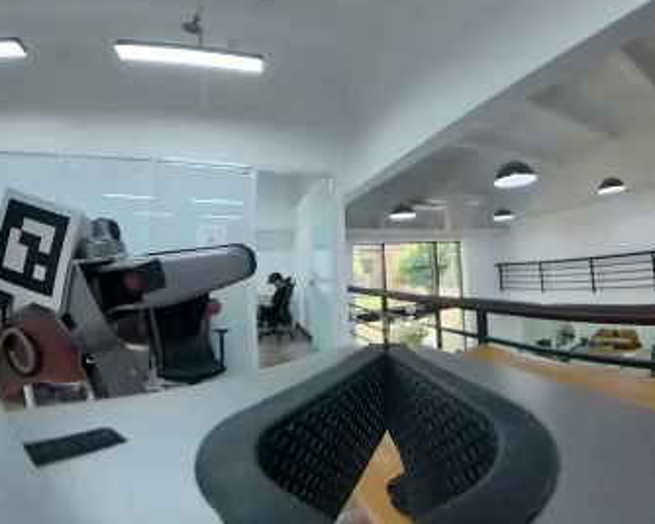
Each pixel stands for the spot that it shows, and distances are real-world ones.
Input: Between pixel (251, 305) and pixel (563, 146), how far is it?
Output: About 6.65 m
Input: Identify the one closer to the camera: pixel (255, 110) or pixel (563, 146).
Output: Pixel (255, 110)
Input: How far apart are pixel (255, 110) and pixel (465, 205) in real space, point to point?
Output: About 5.19 m
